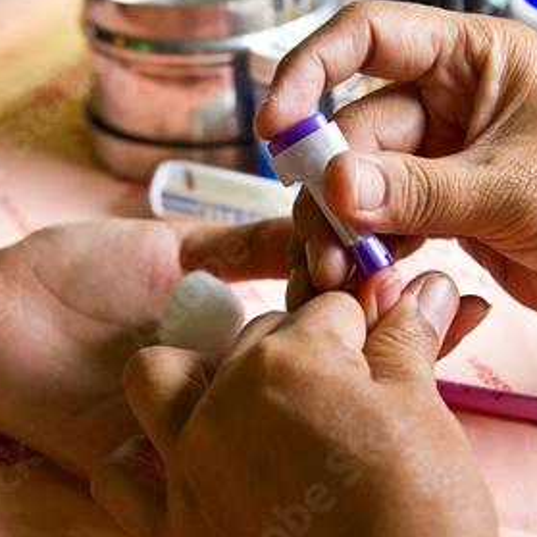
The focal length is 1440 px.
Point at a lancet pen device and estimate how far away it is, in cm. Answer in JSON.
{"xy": [308, 172], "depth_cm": 44.4}
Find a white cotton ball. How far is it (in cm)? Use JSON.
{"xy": [201, 314], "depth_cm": 50.2}
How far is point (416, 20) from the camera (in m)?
0.47
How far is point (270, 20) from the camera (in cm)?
62.6
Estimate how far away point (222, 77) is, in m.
0.63
